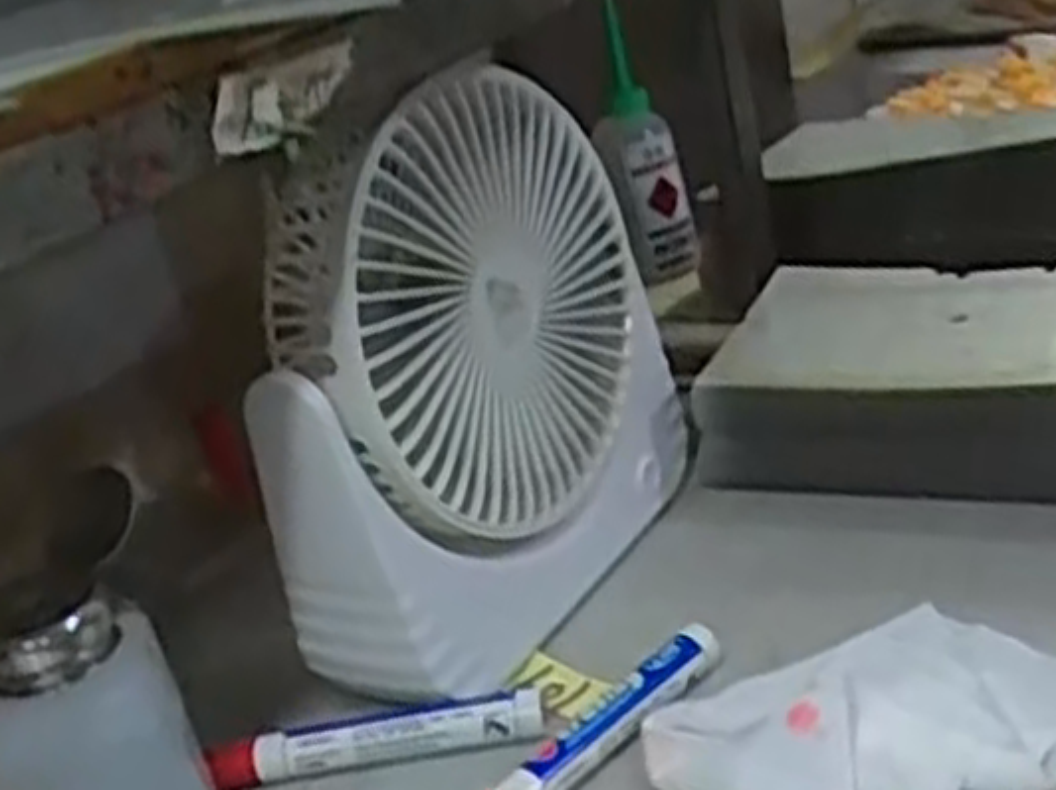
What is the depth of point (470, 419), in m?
0.504
